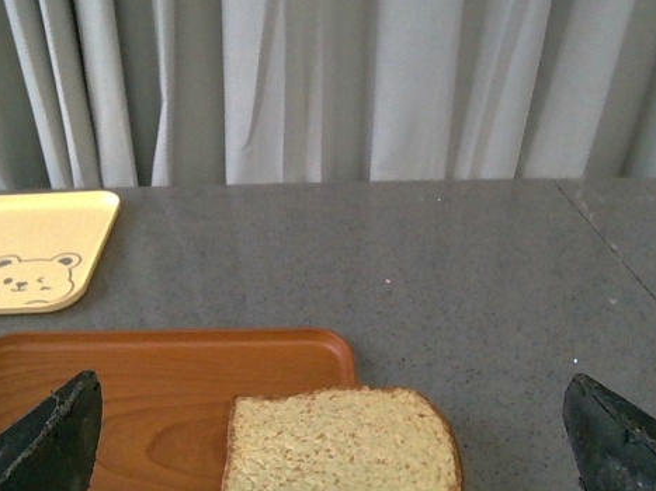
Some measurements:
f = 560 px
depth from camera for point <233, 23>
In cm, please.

59.2 cm

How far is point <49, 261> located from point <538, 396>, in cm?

47.2 cm

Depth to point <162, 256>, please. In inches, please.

22.4 in

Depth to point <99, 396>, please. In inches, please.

3.8 in

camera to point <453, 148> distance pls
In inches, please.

27.5 in

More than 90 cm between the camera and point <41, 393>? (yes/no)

no

